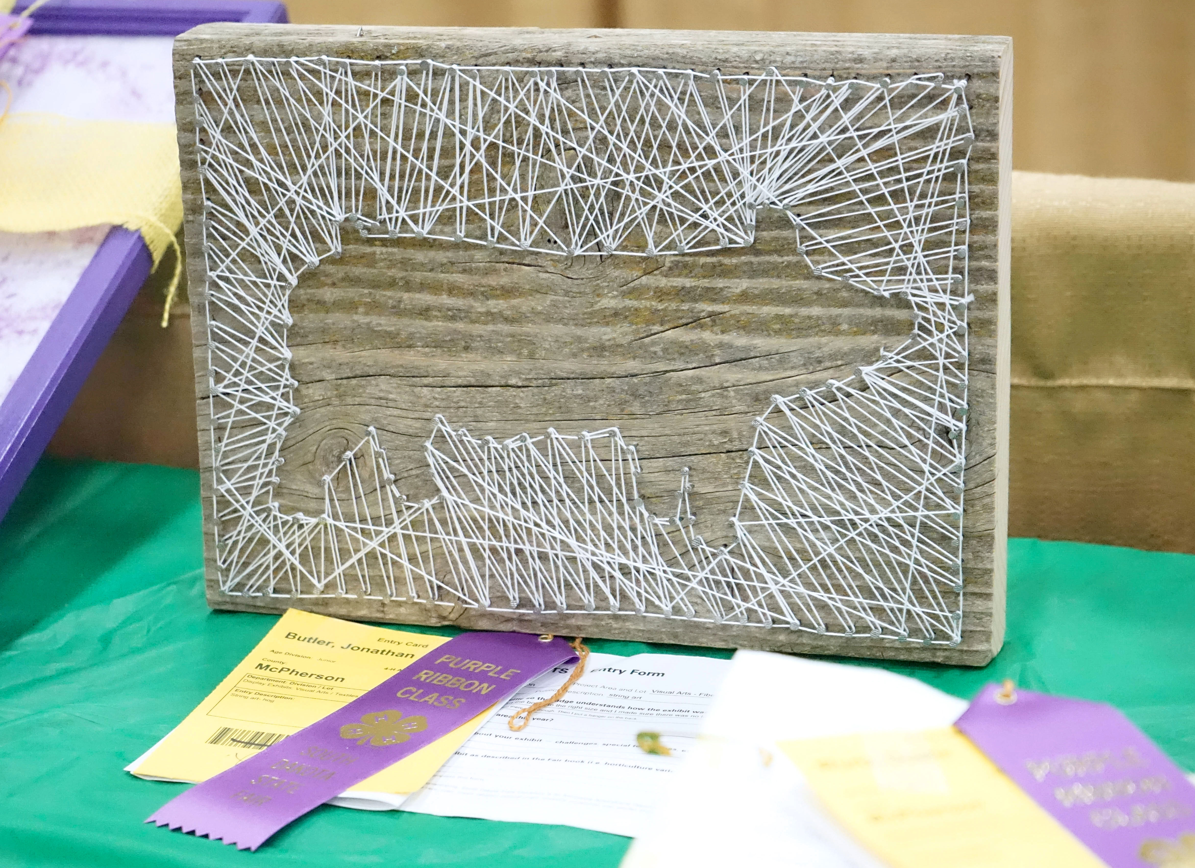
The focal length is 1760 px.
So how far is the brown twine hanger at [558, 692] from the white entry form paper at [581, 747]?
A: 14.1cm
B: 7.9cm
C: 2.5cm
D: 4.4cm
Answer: D
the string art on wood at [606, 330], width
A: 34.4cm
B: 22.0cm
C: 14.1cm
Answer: A
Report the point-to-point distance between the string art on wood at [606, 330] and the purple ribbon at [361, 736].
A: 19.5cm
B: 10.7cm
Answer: A
